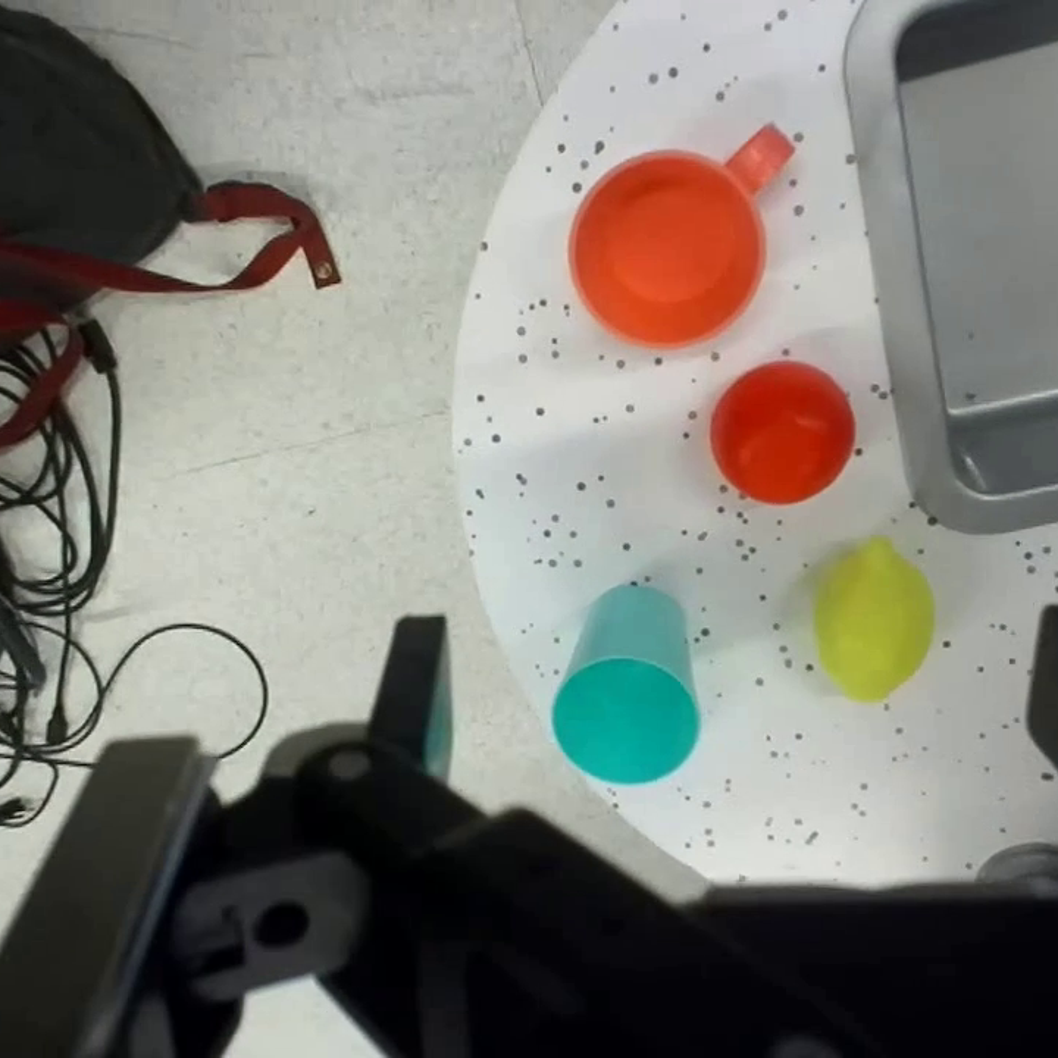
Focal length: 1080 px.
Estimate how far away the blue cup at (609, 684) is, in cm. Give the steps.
Physical size: about 4.1 cm
Edges: (562, 684), (692, 684)
Size in pixels = 692 - 562 = 130 px
Distance = focal length * physical size / size in pixels = 1080 * 4.1 / 130 = 34.1 cm
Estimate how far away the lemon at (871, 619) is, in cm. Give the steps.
Physical size: about 4.6 cm
Edges: (823, 668), (920, 571)
Size in pixels = sqrt((920 - 823)^2 + (668 - 571)^2) = 137 px
Distance = focal length * physical size / size in pixels = 1080 * 4.6 / 137 = 36.3 cm
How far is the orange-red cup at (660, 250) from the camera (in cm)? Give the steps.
Physical size: about 5.9 cm
Edges: (571, 272), (763, 226)
Size in pixels = sqrt((763 - 571)^2 + (272 - 226)^2) = 197 px
Distance = focal length * physical size / size in pixels = 1080 * 5.9 / 197 = 32.3 cm
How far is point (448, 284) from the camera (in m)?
0.919
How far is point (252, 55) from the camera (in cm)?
87.9
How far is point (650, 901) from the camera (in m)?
0.087
